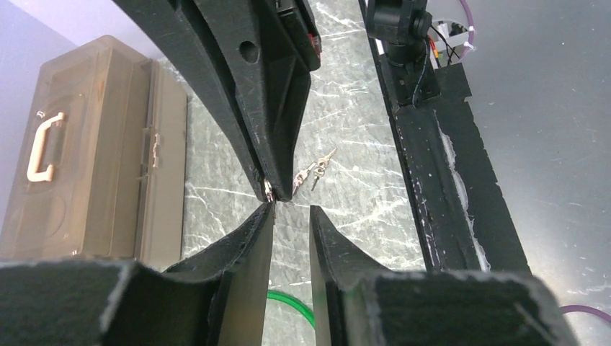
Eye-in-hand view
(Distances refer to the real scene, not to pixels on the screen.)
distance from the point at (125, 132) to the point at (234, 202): 9.1in
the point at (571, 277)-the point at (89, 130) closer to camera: the point at (571, 277)
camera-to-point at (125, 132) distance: 21.7in
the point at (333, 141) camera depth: 22.3in
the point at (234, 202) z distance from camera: 23.9in
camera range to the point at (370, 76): 22.7in
